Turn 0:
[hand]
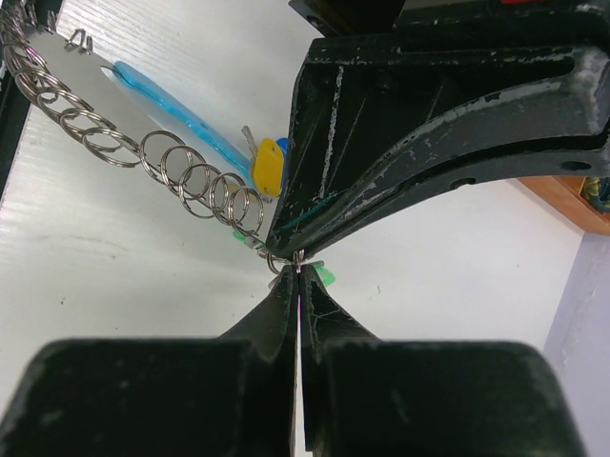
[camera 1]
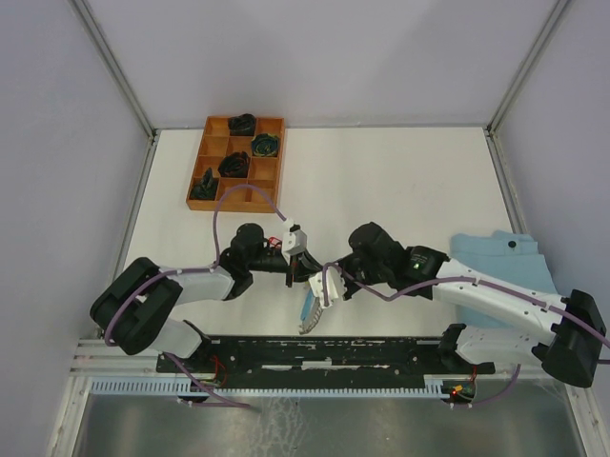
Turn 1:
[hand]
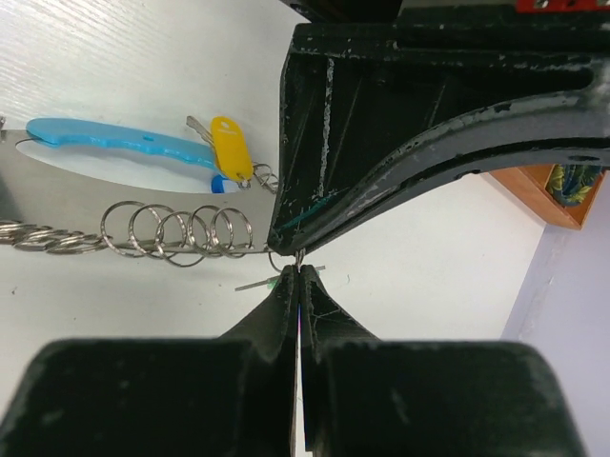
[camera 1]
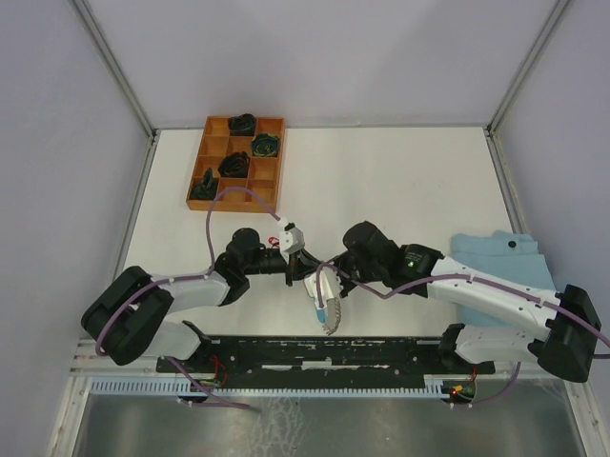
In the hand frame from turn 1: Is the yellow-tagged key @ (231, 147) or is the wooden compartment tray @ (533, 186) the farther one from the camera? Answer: The wooden compartment tray
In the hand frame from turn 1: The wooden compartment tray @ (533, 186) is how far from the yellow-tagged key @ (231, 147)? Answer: About 37.7 centimeters
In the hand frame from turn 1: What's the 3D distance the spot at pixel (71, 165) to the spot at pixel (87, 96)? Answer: About 4.1 centimeters
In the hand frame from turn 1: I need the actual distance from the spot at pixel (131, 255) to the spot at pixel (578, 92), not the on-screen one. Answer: About 25.0 centimeters
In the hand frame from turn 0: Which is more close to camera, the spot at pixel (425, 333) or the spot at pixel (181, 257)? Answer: The spot at pixel (181, 257)
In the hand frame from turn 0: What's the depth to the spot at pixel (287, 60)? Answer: About 27.7 centimeters
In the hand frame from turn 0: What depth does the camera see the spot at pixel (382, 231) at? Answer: About 35.9 centimeters
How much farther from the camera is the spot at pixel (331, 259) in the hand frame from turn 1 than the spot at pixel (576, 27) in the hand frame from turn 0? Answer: 28.2 centimeters
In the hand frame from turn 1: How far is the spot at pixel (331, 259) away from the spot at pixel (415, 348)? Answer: About 32.1 centimeters
